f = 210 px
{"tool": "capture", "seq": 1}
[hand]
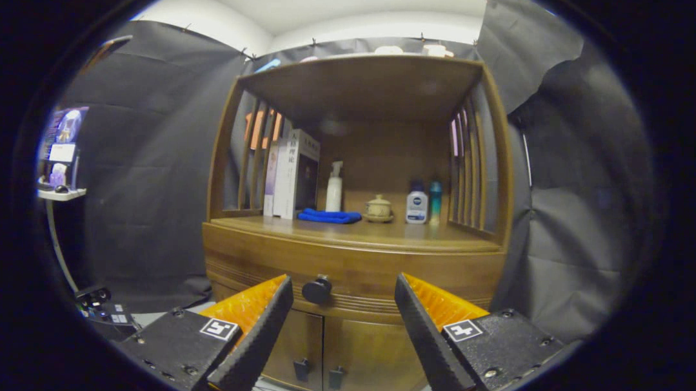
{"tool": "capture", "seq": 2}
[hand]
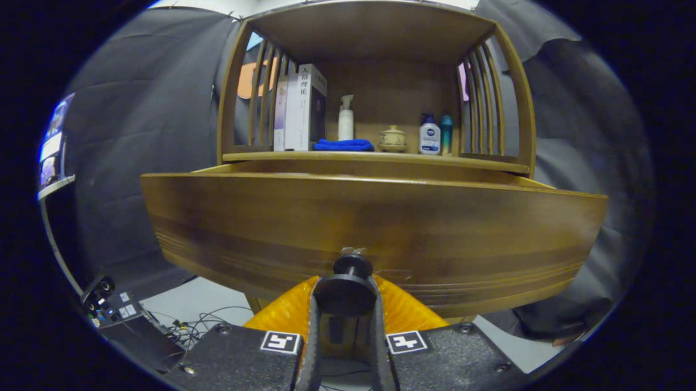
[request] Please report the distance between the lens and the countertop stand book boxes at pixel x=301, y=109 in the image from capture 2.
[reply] Around 477 millimeters
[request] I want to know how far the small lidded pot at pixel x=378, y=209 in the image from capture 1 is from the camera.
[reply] Around 581 millimeters
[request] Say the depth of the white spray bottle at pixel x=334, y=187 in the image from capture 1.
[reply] Around 634 millimeters
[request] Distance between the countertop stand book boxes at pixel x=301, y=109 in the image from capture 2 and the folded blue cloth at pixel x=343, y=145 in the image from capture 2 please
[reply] Around 151 millimeters
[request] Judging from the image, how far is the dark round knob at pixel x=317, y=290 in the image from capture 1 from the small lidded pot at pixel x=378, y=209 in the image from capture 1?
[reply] Around 357 millimeters
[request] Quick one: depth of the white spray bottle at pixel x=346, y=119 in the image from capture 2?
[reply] Around 579 millimeters
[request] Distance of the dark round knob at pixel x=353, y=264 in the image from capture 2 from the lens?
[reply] Around 127 millimeters
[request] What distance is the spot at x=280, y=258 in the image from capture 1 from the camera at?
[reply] Around 317 millimeters
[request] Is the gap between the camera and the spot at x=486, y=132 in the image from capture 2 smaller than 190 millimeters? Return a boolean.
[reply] False
